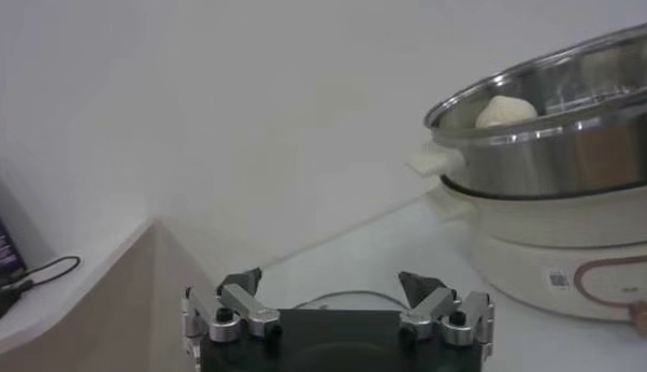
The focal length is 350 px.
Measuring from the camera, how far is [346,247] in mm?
690

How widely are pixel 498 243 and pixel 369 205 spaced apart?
365 millimetres

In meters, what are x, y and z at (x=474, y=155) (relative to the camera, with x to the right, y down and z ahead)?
(0.150, -0.030, 0.353)

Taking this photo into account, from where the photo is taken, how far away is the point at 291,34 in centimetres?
64.5

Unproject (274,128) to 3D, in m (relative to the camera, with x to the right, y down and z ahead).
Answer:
(-0.095, -0.111, 0.687)

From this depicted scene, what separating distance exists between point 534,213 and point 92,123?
2.373 ft

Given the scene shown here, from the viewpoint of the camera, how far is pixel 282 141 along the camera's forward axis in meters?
0.69

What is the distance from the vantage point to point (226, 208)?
28.39 inches

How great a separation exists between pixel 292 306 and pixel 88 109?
0.52 m

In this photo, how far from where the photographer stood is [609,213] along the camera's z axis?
29.7 centimetres

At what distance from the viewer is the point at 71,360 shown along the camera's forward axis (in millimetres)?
778

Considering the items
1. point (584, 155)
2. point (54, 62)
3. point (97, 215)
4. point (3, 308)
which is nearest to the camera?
point (584, 155)

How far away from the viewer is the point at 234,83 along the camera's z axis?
0.66m

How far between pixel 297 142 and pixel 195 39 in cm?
26.1

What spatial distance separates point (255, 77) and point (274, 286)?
0.39 m

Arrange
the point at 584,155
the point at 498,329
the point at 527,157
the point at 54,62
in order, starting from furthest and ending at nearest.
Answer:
the point at 54,62
the point at 498,329
the point at 527,157
the point at 584,155

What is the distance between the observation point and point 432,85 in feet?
2.27

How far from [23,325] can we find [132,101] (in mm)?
405

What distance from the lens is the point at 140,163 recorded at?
0.68m

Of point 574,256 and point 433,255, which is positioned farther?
point 433,255

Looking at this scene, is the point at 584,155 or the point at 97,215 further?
the point at 97,215

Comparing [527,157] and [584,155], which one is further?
[527,157]

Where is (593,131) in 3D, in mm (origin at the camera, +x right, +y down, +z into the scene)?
(211, -42, 278)
